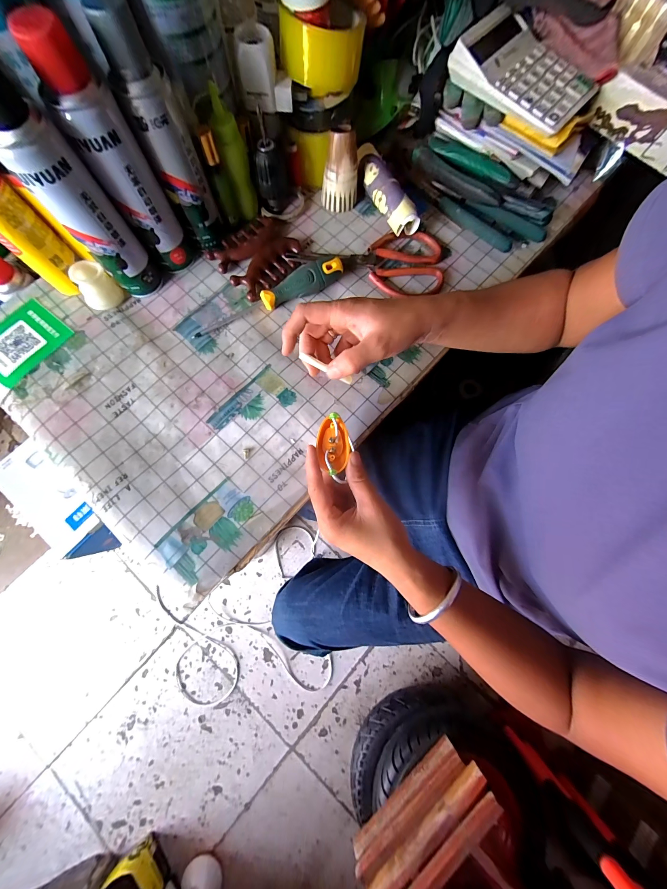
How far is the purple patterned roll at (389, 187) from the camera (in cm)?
37.8
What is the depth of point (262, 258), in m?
0.37
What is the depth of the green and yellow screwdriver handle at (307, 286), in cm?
35.6
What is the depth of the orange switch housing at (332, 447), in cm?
28.6
